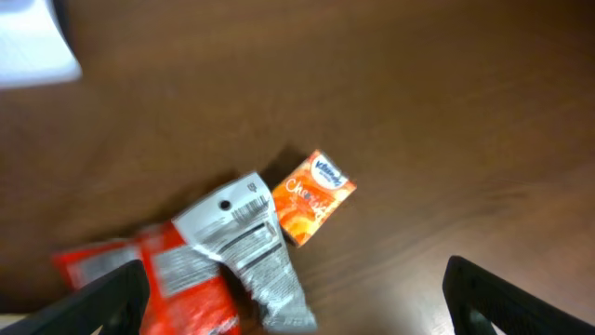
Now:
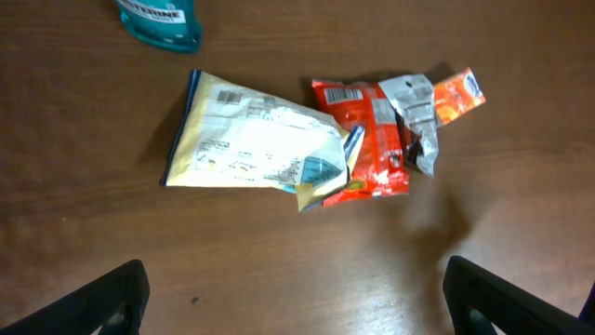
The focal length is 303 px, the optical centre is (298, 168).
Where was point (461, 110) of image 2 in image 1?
[320, 215]
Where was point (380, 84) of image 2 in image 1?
[176, 221]
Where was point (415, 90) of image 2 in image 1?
[235, 213]
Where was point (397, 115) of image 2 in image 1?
[215, 261]
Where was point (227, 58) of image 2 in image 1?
out of view
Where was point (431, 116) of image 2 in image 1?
[272, 243]
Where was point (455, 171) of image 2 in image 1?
[355, 299]
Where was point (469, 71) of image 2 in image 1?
[317, 154]
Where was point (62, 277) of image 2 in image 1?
out of view
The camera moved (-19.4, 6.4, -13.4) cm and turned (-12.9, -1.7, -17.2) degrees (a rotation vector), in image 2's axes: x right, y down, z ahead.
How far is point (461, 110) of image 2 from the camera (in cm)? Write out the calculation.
Same point in image 1: (320, 215)
Lens distortion: small
With the camera's turn undone = (320, 215) rotated by (12.9, 1.7, 17.2) degrees = (324, 153)
Disparity in x = 324 − 461 = -137 px
Pixels from centre = 324 − 298 = 26 px
Depth = (focal length × move right − pixels from centre × move ahead) ÷ disparity = (303 × (-19.4) − 26 × (-13.4)) ÷ (-137) = (-5878.2 − (-348.4)) ÷ (-137) = -5529.8 ÷ (-137) = 40.4 cm
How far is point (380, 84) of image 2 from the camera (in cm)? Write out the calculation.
Same point in image 1: (176, 221)
Lens distortion: small
With the camera's turn undone = (176, 221) rotated by (12.9, 1.7, 17.2) degrees = (186, 116)
Disparity in x = 186 − 380 = -194 px
Pixels from centre = 186 − 298 = -112 px
Depth = (focal length × move right − pixels from centre × move ahead) ÷ disparity = (303 × (-19.4) − (-112) × (-13.4)) ÷ (-194) = (-5878.2 − 1500.8) ÷ (-194) = -7379 ÷ (-194) = 38.0 cm
